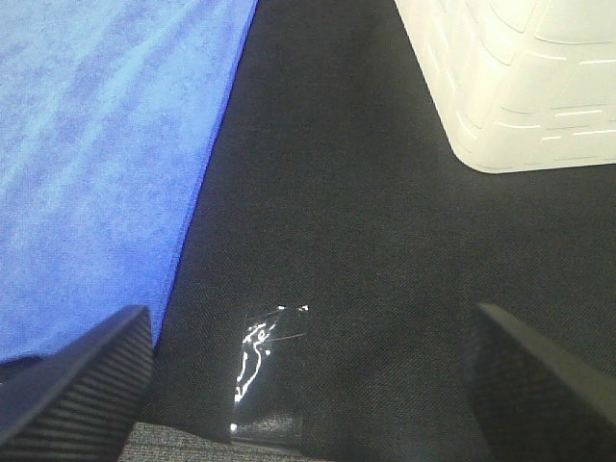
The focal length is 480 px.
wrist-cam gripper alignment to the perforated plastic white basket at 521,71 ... Right 15.2 cm and up 4.5 cm
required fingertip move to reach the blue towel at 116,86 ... Left 18.5 cm, up 1.9 cm and forward 40.7 cm
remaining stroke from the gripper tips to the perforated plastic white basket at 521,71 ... 24.3 cm
